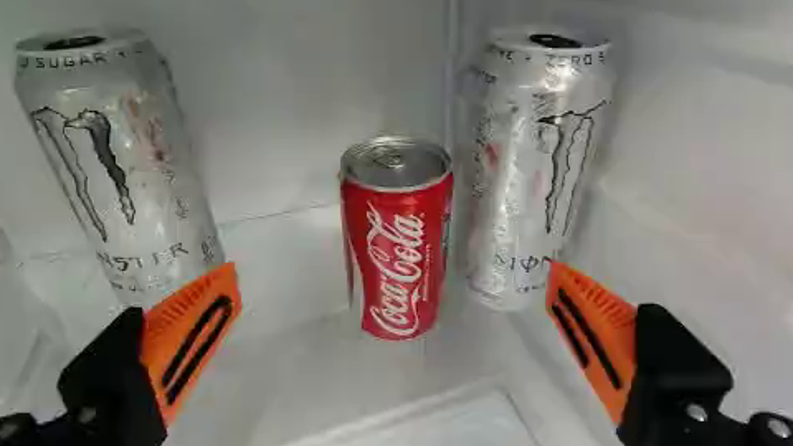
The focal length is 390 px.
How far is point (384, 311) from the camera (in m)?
0.21
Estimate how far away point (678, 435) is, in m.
0.10
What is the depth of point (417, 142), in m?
0.21
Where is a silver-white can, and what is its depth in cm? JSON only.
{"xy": [541, 83], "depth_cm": 16.5}
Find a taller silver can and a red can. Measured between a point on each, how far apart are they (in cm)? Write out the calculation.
Taller silver can: pixel (96, 91), depth ≈ 17.2 cm
Red can: pixel (397, 179), depth ≈ 18.0 cm
Offset in the image plane ≈ 13.8 cm
Depth offset = 18.0 − 17.2 = 0.8 cm
Distance = √(offset in the image plane² + depth offset²) = √(13.8² + 0.8²) = 13.8 cm
